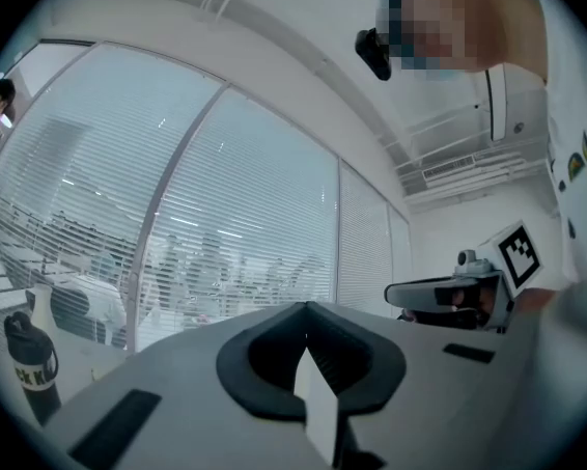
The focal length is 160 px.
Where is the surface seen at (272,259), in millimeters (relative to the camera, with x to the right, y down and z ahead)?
(-111, 129, 806)

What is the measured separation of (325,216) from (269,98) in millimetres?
984

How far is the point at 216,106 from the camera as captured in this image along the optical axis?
692 millimetres

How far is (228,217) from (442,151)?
3.727 m

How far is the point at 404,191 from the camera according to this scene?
2.929 metres

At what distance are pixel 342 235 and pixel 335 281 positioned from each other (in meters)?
0.369

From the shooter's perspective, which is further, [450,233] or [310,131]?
[450,233]

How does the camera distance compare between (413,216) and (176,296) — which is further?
(413,216)

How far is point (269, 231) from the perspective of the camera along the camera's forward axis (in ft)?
2.679

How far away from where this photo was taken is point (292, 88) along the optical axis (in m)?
1.103

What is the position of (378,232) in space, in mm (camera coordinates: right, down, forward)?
(955, -21, 1620)

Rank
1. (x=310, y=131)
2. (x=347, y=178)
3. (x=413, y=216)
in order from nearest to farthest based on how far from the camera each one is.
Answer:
(x=310, y=131) < (x=347, y=178) < (x=413, y=216)

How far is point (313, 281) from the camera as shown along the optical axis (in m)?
0.946

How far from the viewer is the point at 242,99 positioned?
2.624 ft

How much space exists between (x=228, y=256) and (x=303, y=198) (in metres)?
0.580

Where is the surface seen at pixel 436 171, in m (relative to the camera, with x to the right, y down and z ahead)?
(2.550, -1.144, 2.042)

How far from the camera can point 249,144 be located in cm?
80.7

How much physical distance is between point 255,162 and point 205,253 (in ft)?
1.791

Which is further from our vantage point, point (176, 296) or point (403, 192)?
point (403, 192)

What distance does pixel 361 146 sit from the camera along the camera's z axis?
176.1cm

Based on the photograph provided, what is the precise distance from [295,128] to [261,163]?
50.3cm

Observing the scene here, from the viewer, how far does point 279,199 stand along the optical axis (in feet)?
2.902

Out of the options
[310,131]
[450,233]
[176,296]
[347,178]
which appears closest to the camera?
[176,296]
